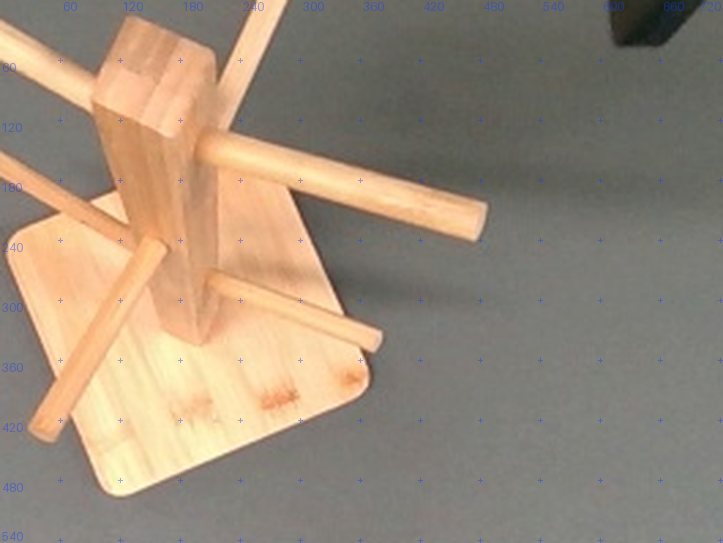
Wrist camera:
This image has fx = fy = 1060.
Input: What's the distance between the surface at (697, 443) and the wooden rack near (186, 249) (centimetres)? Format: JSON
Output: {"result_cm": 38.8}
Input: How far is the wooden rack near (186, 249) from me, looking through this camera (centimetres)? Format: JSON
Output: {"result_cm": 34.9}
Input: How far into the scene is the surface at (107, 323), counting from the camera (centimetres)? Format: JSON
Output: {"result_cm": 34.5}
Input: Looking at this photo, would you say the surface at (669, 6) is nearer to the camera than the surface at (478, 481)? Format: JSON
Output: {"result": true}
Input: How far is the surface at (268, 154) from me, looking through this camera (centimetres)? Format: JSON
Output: {"result_cm": 28.4}
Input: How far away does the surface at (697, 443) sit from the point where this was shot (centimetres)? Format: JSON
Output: {"result_cm": 62.5}
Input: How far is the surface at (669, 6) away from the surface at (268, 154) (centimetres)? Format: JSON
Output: {"result_cm": 15.3}
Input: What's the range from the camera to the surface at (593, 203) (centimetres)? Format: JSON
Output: {"result_cm": 64.6}
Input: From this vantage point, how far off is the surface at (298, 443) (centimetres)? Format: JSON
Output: {"result_cm": 59.5}
